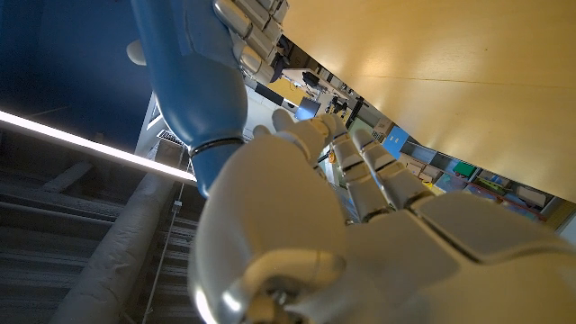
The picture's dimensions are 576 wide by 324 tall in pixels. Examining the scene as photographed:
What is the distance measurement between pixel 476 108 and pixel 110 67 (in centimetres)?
481.3

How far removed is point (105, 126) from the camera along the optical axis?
150.08 inches

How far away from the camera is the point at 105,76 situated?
344.2 cm

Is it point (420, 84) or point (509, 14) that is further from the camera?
point (420, 84)

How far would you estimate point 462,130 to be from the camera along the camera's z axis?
771mm

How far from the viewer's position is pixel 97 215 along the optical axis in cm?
299.4

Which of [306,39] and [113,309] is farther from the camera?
[113,309]

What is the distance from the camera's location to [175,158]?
11.850 ft

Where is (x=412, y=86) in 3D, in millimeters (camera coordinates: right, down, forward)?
(418, -266, 676)

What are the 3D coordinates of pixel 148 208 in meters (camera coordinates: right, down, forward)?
(-1.726, 0.406, 2.454)

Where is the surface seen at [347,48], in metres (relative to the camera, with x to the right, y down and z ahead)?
(0.202, -0.394, 0.688)

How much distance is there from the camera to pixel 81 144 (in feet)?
8.334

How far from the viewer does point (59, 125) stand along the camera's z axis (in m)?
3.578

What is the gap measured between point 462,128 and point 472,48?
0.467 meters

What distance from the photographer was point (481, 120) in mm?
616

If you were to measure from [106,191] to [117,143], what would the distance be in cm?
88.8

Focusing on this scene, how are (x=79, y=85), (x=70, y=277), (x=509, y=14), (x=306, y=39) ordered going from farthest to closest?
(x=79, y=85)
(x=70, y=277)
(x=306, y=39)
(x=509, y=14)

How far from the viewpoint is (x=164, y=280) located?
8.404 feet

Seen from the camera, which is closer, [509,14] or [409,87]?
[509,14]

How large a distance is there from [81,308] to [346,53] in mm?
2242

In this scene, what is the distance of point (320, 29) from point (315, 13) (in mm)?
85

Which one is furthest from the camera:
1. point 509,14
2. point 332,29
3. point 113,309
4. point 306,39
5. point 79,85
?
point 79,85

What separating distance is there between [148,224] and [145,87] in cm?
271.8
